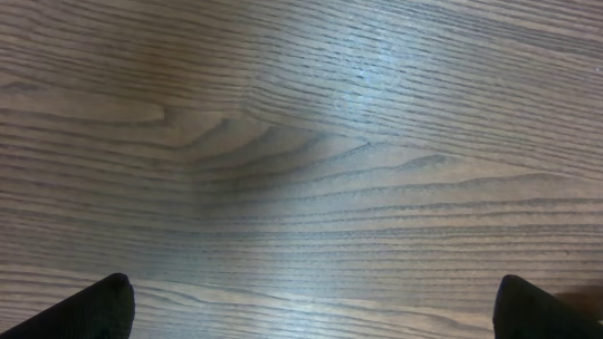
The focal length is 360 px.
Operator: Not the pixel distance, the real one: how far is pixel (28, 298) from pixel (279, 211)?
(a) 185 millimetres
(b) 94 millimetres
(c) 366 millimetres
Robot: a
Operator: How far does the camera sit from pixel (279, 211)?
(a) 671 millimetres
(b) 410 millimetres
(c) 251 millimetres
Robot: c
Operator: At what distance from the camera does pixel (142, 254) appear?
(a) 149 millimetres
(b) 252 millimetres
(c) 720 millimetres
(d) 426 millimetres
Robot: b
